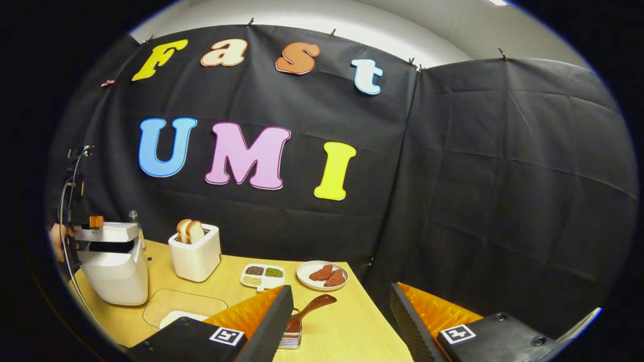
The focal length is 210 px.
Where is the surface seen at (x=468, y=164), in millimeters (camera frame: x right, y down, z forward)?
(644, -101, 713)

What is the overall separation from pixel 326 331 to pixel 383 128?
3.438 feet

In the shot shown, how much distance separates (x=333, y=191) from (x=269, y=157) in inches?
13.81

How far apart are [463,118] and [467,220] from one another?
0.574 metres

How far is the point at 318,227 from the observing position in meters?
0.937

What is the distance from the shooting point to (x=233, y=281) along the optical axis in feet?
1.805

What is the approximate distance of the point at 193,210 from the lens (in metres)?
0.770

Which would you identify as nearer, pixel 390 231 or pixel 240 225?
pixel 240 225

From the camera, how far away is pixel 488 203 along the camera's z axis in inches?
23.23

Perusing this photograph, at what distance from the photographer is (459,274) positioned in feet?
1.958

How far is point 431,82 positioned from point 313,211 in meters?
1.145

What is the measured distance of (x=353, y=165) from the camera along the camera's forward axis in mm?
969

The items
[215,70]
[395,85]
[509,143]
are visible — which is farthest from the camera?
[395,85]

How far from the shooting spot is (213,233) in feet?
2.012

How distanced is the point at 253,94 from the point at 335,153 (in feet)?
1.665

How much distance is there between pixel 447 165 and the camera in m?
0.813

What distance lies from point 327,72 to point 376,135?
1.547 ft

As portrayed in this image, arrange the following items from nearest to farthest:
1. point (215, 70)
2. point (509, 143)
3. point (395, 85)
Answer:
point (509, 143)
point (215, 70)
point (395, 85)

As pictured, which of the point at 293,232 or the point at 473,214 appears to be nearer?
the point at 473,214

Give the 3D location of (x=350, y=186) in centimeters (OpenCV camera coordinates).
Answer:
(14.0, 3.2, 97.3)

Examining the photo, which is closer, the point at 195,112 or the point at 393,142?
the point at 195,112

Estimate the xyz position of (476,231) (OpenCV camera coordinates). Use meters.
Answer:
(0.617, 0.220, 0.603)

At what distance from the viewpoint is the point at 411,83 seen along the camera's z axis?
3.505 feet
